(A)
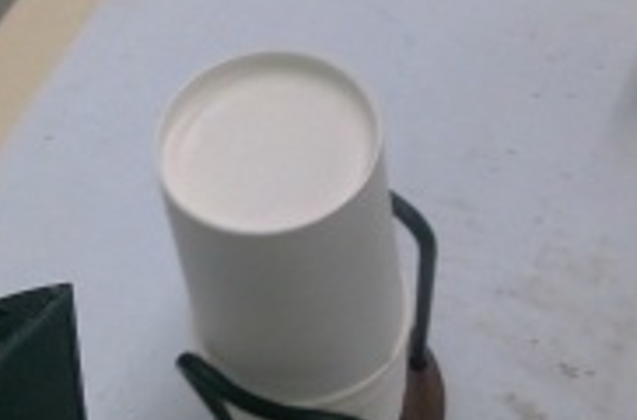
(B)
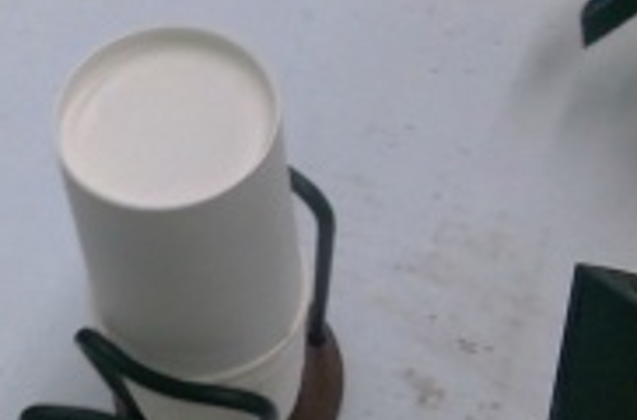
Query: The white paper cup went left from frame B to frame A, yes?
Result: no
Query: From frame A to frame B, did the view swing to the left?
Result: no
